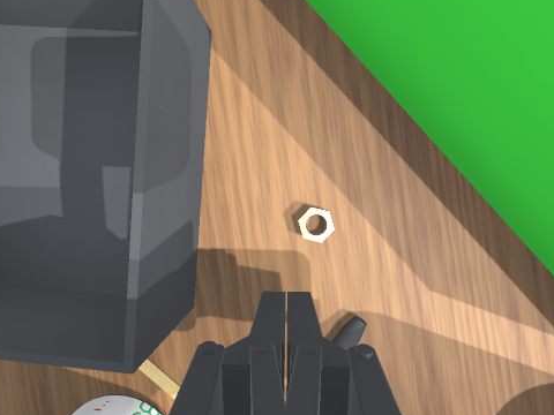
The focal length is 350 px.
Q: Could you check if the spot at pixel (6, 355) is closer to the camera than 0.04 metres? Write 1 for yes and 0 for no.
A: 0
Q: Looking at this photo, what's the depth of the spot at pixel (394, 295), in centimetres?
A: 14.6 centimetres
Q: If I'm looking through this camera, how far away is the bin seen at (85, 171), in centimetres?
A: 14.9 centimetres
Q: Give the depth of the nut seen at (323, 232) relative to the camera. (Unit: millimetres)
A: 141 millimetres
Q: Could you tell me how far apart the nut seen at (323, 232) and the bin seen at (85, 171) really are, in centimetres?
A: 10.3 centimetres
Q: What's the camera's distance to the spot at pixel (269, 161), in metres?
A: 0.146 metres
